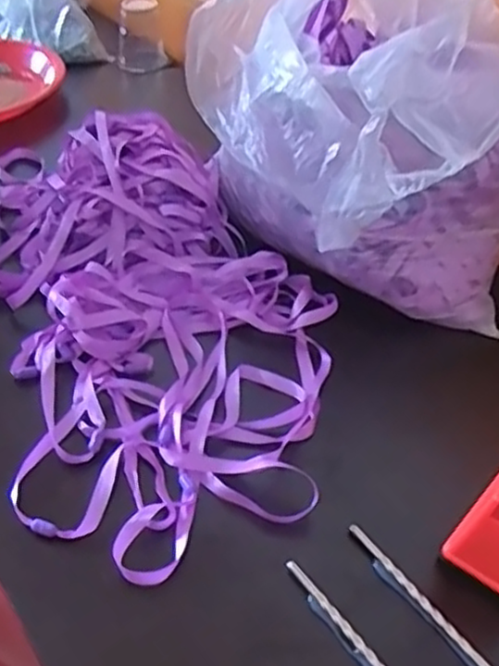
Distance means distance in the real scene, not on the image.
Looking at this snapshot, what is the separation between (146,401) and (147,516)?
11.7 cm

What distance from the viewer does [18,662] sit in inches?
43.74

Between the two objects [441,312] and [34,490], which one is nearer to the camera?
[34,490]

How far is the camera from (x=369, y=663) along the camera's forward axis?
367 millimetres

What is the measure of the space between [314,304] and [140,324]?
140 mm

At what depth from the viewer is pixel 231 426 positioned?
1.605 ft

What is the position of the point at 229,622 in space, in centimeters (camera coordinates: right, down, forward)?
(-1.0, 16.2, 37.6)

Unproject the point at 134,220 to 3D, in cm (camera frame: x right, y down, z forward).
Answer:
(-10.0, -9.4, 62.1)

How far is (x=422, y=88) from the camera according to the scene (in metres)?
0.510

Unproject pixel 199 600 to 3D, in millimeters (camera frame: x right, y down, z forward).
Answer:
(-28, 154, 387)

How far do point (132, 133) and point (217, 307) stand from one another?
0.199m

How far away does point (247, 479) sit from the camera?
18.23 inches

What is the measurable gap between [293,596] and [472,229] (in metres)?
0.331

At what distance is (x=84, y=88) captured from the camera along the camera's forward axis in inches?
37.63

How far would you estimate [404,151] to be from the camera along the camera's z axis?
551 millimetres

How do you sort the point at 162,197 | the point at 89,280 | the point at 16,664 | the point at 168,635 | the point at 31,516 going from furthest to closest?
the point at 16,664 → the point at 162,197 → the point at 89,280 → the point at 31,516 → the point at 168,635

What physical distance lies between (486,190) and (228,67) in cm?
22.4

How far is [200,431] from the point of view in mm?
480

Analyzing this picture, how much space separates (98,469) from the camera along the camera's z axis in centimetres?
45.1

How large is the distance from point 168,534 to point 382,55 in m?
0.335

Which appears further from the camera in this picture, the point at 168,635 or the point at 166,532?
the point at 166,532

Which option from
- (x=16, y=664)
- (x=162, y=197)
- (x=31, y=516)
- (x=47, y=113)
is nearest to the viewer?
(x=31, y=516)

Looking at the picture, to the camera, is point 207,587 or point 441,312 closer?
point 207,587
